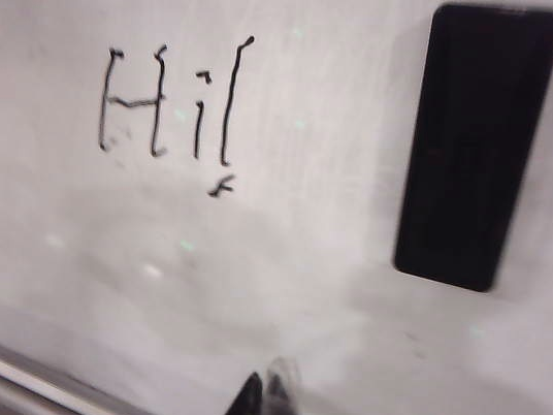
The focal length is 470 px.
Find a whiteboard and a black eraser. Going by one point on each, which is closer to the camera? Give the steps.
Whiteboard: at (305, 269), depth: about 28.7 cm
Black eraser: at (478, 146), depth: about 20.4 cm
Compare the depths: 20.4 < 28.7
Closer to the camera: black eraser
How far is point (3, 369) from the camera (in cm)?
42.7
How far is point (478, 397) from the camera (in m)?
0.27
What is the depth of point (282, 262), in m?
0.29
